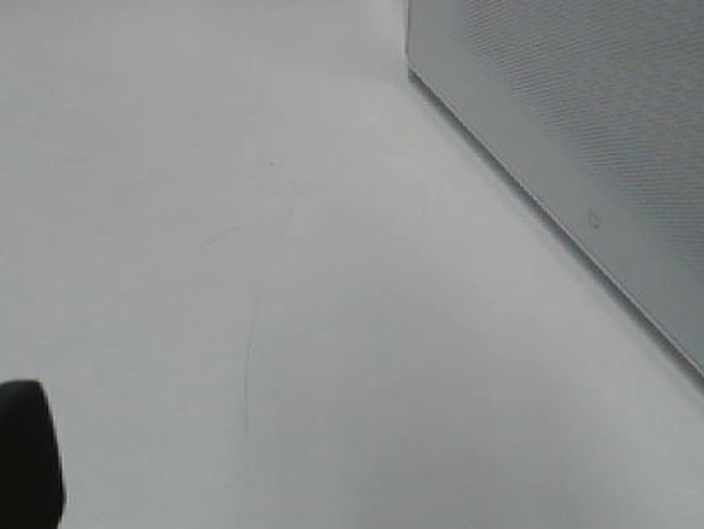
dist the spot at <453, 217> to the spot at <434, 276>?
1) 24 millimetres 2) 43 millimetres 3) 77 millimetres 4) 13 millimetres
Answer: 2
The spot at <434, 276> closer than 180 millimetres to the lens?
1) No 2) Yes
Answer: 1
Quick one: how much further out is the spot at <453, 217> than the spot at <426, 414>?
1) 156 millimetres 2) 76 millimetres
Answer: 2
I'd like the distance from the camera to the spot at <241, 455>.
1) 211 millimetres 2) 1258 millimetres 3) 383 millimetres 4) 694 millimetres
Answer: 3
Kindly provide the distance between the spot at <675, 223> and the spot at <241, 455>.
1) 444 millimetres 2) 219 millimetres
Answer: 2
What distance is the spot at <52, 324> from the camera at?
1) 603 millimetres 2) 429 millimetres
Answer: 2
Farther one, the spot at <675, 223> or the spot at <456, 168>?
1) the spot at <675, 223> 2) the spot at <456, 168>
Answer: 2
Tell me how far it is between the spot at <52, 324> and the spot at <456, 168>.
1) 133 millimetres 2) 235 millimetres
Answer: 2
